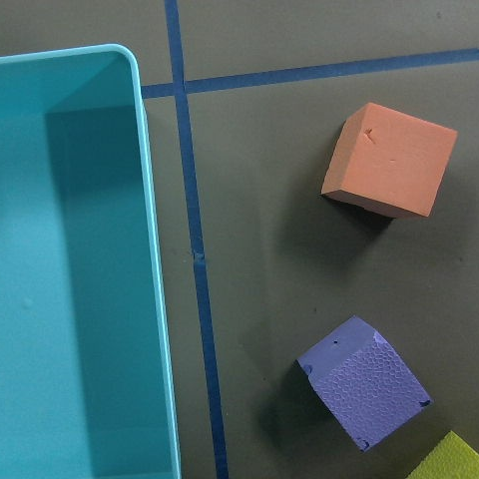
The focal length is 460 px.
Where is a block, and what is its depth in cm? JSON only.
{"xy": [390, 157], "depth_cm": 31.0}
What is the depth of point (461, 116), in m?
0.36
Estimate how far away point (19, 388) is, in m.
0.38
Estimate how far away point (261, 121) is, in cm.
36.7
